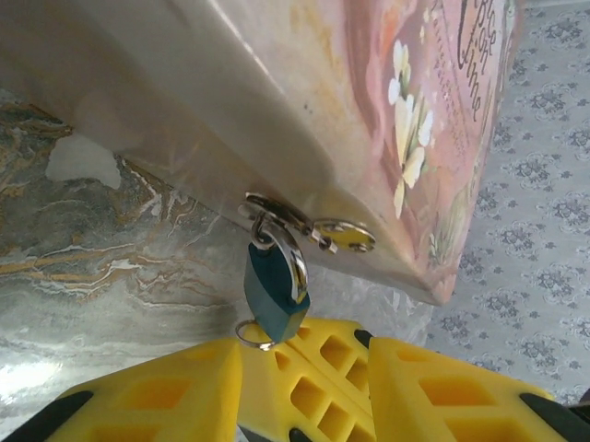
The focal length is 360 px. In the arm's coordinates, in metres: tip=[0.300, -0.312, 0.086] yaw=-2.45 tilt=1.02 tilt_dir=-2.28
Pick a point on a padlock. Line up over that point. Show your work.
Padlock: pixel (275, 281)
Going straight down, the gripper lands at: (139, 289)
Error right in the image ≈ 0.005 m
Error up in the image ≈ 0.017 m
Image right, in the arm's axes = (cos(yaw), sin(yaw)) = (cos(-2.45), sin(-2.45)) = (-0.770, -0.638)
Image up, in the arm's axes = (-sin(yaw), cos(yaw)) = (0.638, -0.770)
Move = error right × image right + error up × image up = 0.005 × (-0.770, -0.638) + 0.017 × (0.638, -0.770) = (0.007, -0.016) m
New position = tip + move = (0.300, -0.312) + (0.007, -0.016) = (0.307, -0.328) m
Distance to move = √(0.007² + (-0.016)²) = 0.017 m
Lined up before moving (within 0.02 m)? 0.017 < 0.02, so yes
